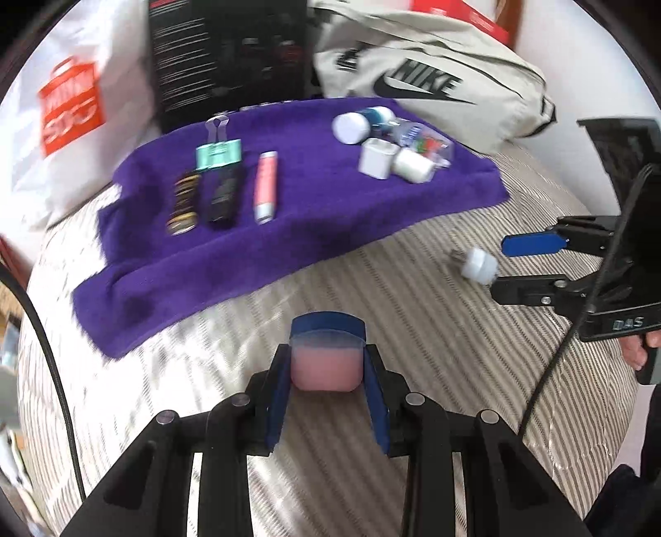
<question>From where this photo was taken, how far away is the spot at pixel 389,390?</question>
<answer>The spot at pixel 389,390 sits about 8.4 cm away.</answer>
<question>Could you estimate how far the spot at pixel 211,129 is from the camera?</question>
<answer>20.1 cm or so.</answer>
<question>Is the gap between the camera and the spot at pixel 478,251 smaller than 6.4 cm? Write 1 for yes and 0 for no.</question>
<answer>0</answer>
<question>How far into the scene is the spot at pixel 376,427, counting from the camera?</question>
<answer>Around 7.9 cm.</answer>
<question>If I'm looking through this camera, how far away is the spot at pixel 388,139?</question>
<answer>I'd say 25.8 cm.</answer>
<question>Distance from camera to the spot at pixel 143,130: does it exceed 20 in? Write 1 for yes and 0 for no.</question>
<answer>0</answer>
